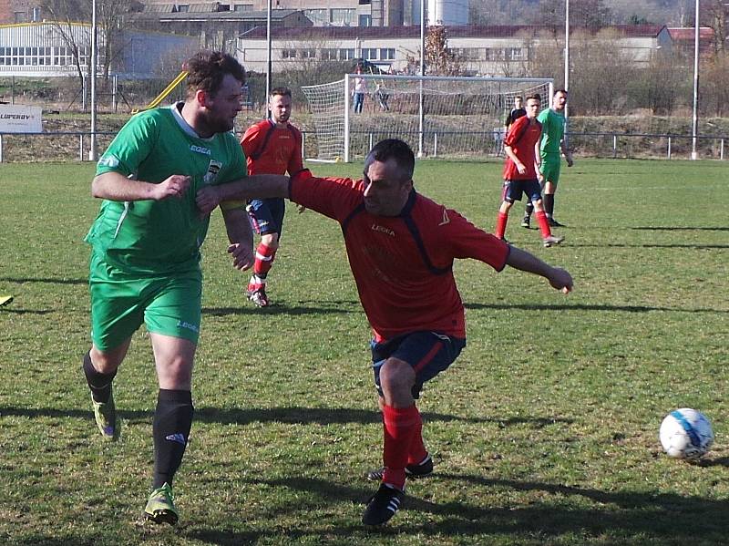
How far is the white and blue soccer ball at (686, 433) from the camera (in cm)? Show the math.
Edge pixels: (658, 433), (713, 433)
True size: about 26.3 cm
Apparent size = 713 - 658 = 55 px
Focal length: about 1060 px
Distance = focal length * true size / apparent size = 1060 * 26.3 / 55 = 506.9 cm
